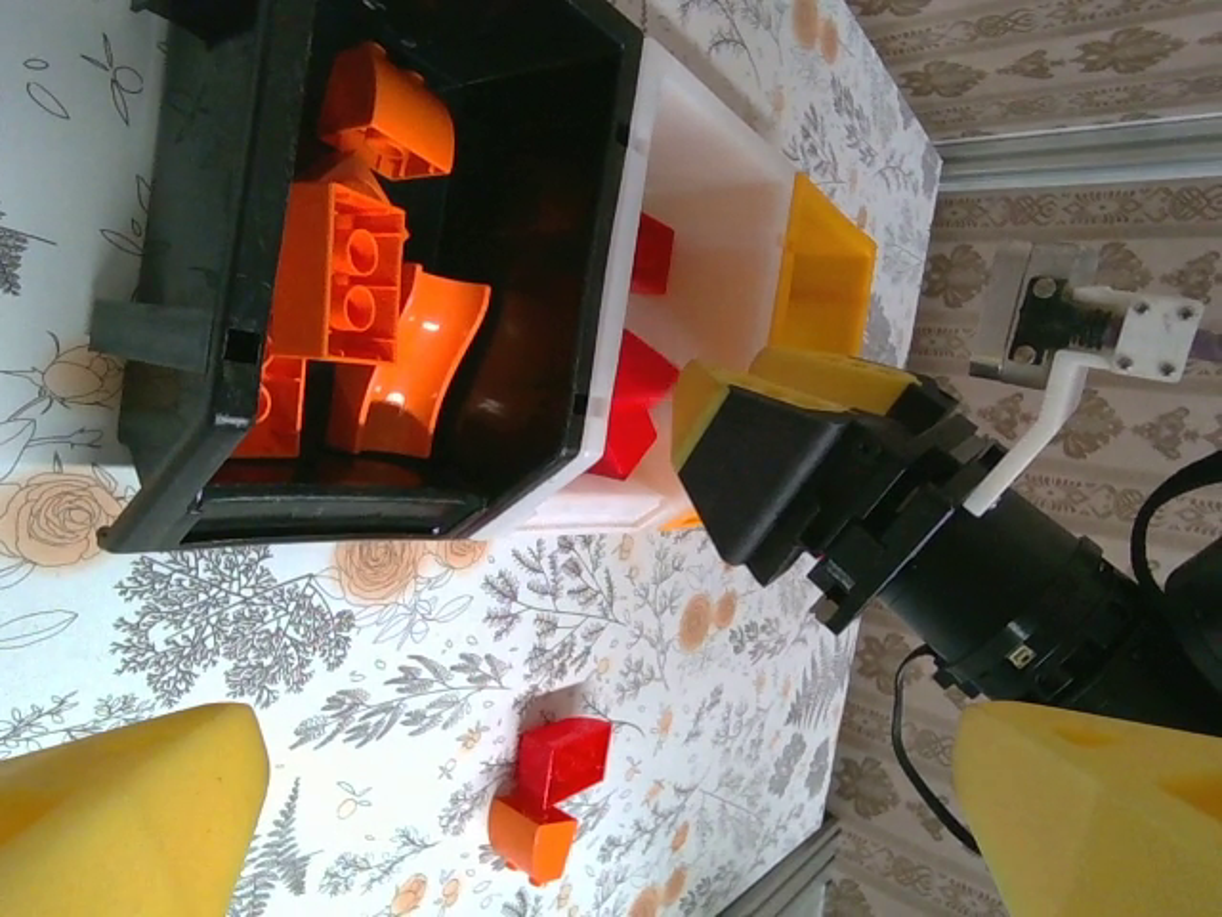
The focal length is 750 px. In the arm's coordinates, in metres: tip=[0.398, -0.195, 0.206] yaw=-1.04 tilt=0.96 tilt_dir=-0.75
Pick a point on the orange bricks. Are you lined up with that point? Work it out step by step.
Orange bricks: at (356, 251)
Going straight down, the gripper lands at: (141, 531)
Error right in the image ≈ 0.067 m
Error up in the image ≈ 0.069 m
Image right, in the arm's axes = (cos(yaw), sin(yaw)) = (cos(-1.04), sin(-1.04)) = (0.506, -0.862)
Image up, in the arm's axes = (-sin(yaw), cos(yaw)) = (0.862, 0.506)
Move = error right × image right + error up × image up = 0.067 × (0.506, -0.862) + 0.069 × (0.862, 0.506) = (0.093, -0.023) m
Goal = tip + move = (0.398, -0.195) + (0.093, -0.023) = (0.491, -0.218) m
Distance to move = √(0.093² + (-0.023)²) = 0.096 m
Lined up (within 0.02 m)? 0.096 ≥ 0.02, so no
